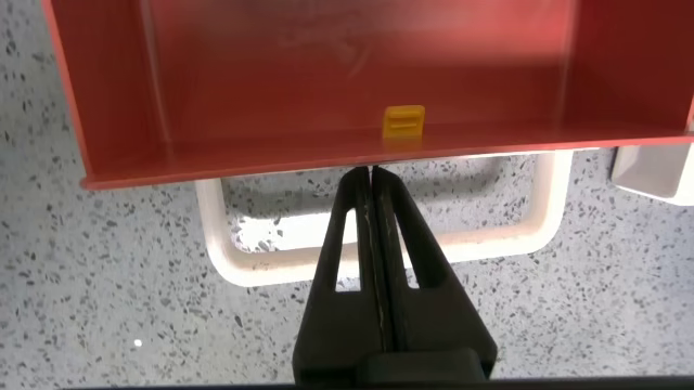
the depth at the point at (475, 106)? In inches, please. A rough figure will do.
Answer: ~6 inches
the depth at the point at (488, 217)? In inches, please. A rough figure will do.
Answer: ~8 inches
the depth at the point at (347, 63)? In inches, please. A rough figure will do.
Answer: ~6 inches
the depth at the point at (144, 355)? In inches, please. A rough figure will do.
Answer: ~7 inches
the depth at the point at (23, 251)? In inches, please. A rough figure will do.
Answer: ~6 inches
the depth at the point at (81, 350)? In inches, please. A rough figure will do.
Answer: ~7 inches
